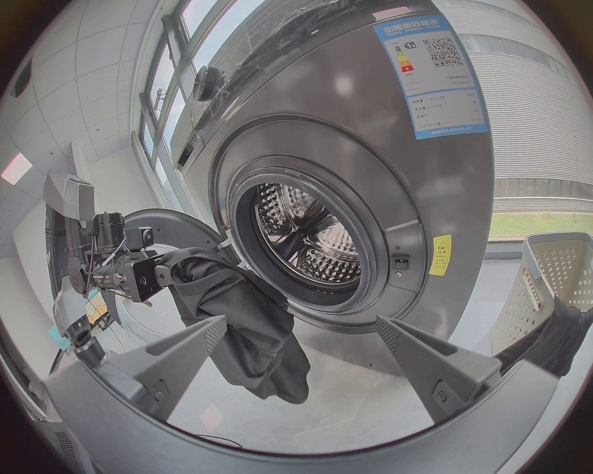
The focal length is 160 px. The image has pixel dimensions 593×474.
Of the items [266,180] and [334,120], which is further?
[266,180]

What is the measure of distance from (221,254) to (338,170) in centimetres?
34.8

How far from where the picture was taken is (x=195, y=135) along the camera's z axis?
24.5 centimetres

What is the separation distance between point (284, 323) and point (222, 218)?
29.5cm

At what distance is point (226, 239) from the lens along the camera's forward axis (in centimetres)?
41.8

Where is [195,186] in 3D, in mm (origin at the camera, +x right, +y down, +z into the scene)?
(-267, -131, 369)

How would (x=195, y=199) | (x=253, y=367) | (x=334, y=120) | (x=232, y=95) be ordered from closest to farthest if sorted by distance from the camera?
(x=334, y=120) → (x=232, y=95) → (x=253, y=367) → (x=195, y=199)

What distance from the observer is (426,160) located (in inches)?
4.17

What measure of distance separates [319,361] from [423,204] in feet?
1.994

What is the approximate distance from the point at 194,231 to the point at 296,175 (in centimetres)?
30.1

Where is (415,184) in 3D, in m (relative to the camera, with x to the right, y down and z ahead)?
(0.109, -0.048, 0.123)

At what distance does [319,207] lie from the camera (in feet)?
1.807

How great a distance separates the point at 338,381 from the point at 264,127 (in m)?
0.677

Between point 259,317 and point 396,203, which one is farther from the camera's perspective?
point 259,317

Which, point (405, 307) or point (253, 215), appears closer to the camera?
point (405, 307)

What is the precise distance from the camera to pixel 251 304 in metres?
0.189

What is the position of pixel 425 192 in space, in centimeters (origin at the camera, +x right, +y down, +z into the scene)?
(11.9, -4.1, 12.1)

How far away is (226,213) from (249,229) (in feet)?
0.238

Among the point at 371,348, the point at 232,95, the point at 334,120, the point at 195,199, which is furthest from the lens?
the point at 195,199

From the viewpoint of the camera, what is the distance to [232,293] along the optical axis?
183mm

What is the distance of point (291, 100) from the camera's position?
0.139 meters

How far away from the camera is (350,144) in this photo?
140mm

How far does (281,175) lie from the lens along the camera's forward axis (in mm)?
208
